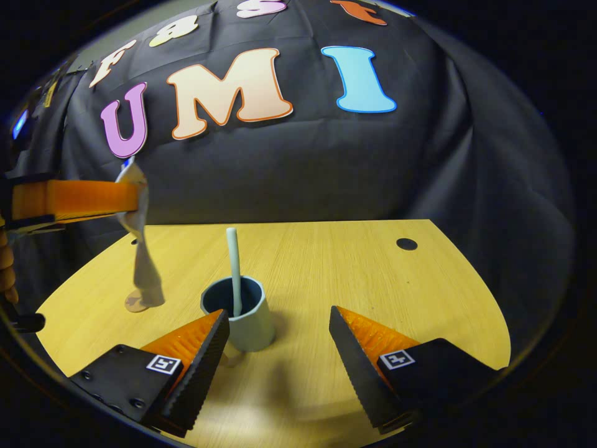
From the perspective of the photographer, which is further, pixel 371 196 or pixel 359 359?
pixel 371 196

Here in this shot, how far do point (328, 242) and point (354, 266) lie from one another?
0.113 m

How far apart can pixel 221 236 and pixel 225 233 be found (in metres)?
0.024

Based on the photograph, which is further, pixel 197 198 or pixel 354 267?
pixel 197 198

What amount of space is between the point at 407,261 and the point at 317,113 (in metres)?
0.457

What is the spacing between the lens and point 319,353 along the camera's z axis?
210 mm

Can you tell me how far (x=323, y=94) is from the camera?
422mm

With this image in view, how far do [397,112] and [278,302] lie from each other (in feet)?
1.946

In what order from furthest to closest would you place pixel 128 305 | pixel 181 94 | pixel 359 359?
pixel 181 94, pixel 128 305, pixel 359 359

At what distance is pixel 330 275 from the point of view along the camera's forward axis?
36.4 centimetres

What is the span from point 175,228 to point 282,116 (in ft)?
1.777

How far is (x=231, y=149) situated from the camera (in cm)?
50.4

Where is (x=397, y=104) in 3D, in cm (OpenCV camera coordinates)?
(28.4, -37.4, 40.6)

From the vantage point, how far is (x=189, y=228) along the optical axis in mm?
594

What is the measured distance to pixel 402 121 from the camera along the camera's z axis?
43.0 centimetres

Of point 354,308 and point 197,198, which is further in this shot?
point 197,198

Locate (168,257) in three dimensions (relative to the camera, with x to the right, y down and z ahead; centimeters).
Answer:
(-32.7, 9.5, 42.3)

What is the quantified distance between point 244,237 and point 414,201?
20.74 inches

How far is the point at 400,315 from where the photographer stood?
9.94 inches

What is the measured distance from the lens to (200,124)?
46.6cm

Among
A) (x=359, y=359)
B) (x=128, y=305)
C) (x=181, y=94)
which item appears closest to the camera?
(x=359, y=359)

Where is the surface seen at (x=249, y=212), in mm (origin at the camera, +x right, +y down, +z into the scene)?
(-149, -40, 597)

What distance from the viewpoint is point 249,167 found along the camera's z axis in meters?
0.529
